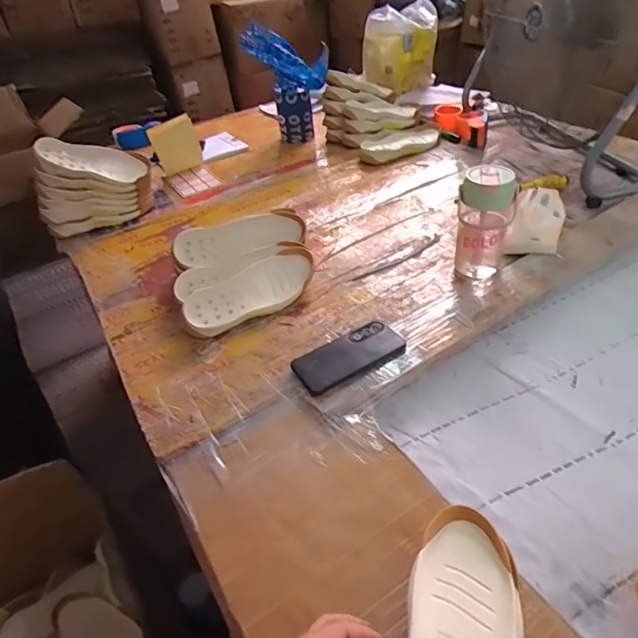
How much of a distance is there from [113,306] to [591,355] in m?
0.850

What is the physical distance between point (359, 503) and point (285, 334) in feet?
1.028

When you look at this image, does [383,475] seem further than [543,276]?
No

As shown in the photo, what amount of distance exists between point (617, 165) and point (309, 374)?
3.068ft

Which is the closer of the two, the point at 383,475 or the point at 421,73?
the point at 383,475

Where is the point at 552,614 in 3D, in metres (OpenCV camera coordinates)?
(0.223, 0.283, 0.441)

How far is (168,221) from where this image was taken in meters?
1.148

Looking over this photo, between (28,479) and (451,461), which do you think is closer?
(451,461)

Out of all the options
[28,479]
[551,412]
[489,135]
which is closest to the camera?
[551,412]

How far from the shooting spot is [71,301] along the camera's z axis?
190.1 cm

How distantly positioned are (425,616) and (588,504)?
0.271 metres

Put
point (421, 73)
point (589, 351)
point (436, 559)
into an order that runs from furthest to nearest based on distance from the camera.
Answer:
1. point (421, 73)
2. point (589, 351)
3. point (436, 559)

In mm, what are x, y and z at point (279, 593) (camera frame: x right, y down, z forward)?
(-41, 287, 483)

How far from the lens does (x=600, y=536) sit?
52.2 centimetres

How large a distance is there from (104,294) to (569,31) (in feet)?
3.772

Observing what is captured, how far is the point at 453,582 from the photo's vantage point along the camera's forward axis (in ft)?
1.437

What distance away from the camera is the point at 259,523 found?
0.543 m

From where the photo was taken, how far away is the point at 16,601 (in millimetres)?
980

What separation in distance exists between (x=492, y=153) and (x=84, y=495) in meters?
1.297

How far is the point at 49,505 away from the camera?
2.962 feet

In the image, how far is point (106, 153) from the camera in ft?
3.728

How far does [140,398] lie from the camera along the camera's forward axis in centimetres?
69.0

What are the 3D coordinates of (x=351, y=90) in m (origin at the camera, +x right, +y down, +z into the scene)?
(0.098, -0.683, 1.381)
